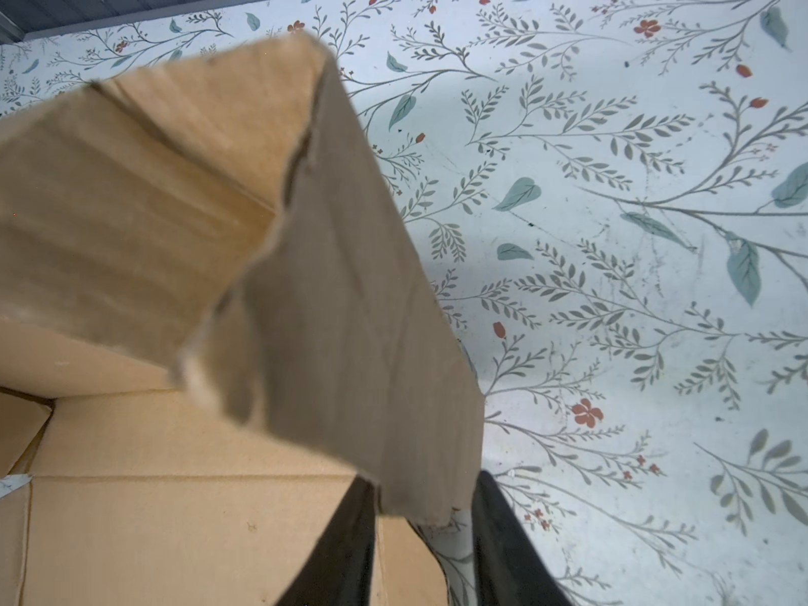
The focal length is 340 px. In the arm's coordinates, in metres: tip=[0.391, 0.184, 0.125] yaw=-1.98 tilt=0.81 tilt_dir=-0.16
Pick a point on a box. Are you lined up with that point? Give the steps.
Box: at (166, 510)
Going straight down, the gripper lands at: (419, 489)
Offset right in the image ≈ -0.192 m
Offset up in the image ≈ -0.037 m
Image right, in the arm's axes = (cos(yaw), sin(yaw)) = (cos(-1.98), sin(-1.98)) = (-0.398, -0.917)
Image up, in the arm's axes = (-sin(yaw), cos(yaw)) = (0.917, -0.398)
Move = offset right × image right + offset up × image up = -0.192 × (-0.398, -0.917) + (-0.037) × (0.917, -0.398) = (0.042, 0.191) m
Goal = tip + move = (0.391, 0.184) + (0.042, 0.191) = (0.433, 0.375) m
Distance to move = √(0.042² + 0.191²) = 0.196 m
Lined up (within 0.02 m)? 0.196 ≥ 0.02, so no
